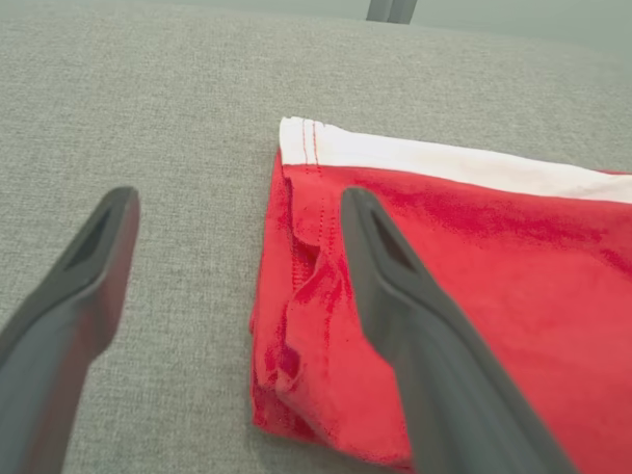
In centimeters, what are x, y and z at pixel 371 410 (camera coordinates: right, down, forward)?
(1.6, 5.3, 16.9)

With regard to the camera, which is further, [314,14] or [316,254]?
[314,14]

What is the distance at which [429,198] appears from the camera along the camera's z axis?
0.229 metres

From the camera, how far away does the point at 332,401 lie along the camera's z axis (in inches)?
6.45

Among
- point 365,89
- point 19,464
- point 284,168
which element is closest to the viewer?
point 19,464

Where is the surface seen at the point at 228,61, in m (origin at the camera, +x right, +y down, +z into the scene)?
(-0.055, -0.113, 0.313)

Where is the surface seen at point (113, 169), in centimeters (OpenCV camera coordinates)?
(-9.3, -3.1, 22.4)

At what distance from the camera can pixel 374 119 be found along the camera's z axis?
0.289 metres

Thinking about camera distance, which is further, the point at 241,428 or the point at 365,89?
the point at 365,89

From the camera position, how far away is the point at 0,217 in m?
0.194

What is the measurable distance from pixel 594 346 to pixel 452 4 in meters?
0.662

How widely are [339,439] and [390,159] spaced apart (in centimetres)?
12.5

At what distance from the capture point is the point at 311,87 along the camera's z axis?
0.998 ft

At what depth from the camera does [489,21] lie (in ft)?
2.480

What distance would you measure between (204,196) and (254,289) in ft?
0.172

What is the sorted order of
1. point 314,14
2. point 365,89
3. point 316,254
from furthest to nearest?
point 314,14, point 365,89, point 316,254

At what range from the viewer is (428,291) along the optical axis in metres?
0.084

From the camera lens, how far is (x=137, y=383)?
0.547 ft

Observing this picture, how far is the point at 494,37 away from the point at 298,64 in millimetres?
196

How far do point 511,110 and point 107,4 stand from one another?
0.299 metres

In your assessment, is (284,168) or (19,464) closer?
(19,464)

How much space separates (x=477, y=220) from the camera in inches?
8.98
